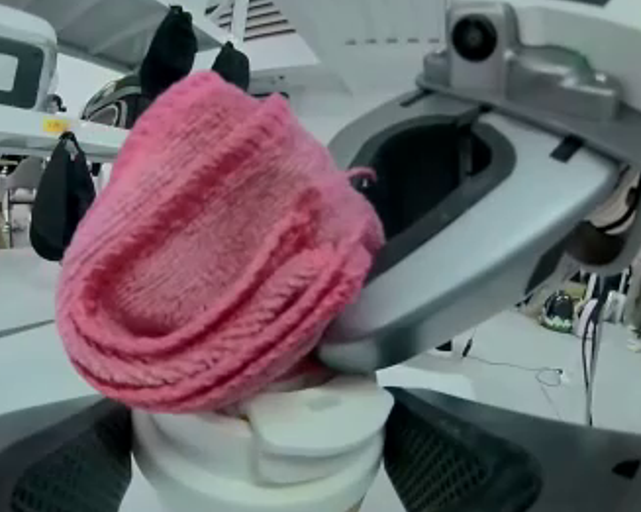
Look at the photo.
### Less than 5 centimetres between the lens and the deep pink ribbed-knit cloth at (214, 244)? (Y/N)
N

